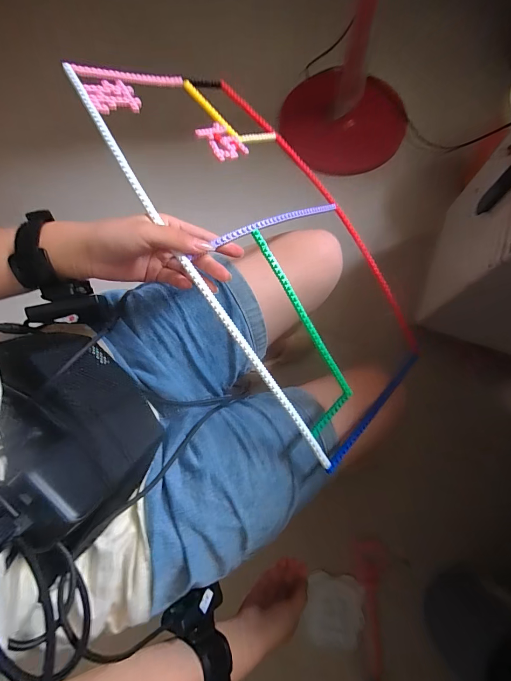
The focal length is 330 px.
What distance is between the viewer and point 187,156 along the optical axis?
3.752ft

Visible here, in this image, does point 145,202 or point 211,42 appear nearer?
point 145,202

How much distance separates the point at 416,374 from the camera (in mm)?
1021

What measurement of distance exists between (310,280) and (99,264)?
25.0 centimetres

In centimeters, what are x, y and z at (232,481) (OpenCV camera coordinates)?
(-2.4, 14.8, 34.9)

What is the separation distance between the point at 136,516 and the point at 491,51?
1.728 meters

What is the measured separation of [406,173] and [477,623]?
1.189 m

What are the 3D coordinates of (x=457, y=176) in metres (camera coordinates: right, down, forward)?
(0.587, -0.477, 0.968)

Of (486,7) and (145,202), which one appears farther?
(486,7)

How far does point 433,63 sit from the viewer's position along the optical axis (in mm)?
1317

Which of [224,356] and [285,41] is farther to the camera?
[285,41]

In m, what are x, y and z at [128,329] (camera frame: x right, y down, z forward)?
(-0.144, -0.012, 0.376)

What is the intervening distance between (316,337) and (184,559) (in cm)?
26.4

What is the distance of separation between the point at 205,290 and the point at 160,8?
1.513m

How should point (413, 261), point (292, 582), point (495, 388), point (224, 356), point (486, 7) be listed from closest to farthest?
point (224, 356), point (292, 582), point (495, 388), point (413, 261), point (486, 7)

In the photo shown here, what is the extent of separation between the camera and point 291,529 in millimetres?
932

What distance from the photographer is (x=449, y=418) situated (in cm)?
96.3

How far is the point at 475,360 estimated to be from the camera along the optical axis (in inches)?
35.36

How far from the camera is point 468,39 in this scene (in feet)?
4.014

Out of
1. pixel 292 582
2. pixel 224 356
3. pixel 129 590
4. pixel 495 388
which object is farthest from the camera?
pixel 495 388

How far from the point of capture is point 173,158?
115.5 centimetres

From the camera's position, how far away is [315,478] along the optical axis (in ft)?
1.258

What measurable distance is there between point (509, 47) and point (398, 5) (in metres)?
0.528
